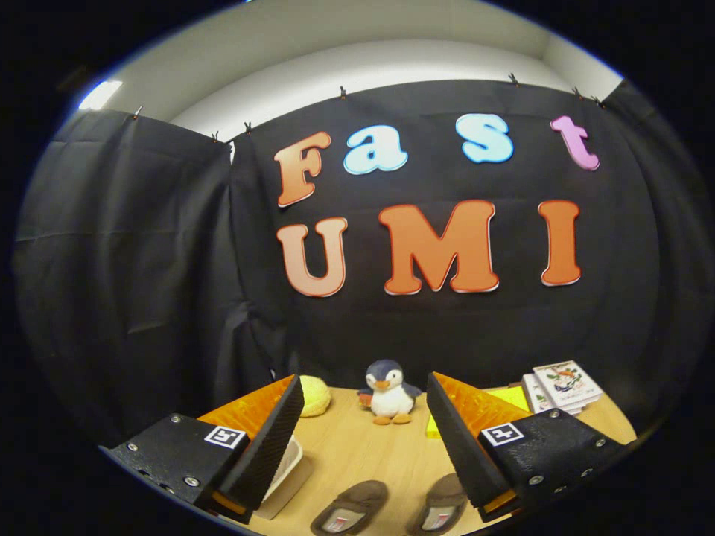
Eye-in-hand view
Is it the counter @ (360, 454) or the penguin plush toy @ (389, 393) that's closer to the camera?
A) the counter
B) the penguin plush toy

A

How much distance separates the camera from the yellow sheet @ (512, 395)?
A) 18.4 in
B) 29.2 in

A

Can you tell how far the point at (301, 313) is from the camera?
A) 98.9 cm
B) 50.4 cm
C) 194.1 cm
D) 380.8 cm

A

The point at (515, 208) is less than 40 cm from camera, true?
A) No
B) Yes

A

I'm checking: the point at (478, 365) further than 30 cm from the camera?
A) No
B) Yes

B

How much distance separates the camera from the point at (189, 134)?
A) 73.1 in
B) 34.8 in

B

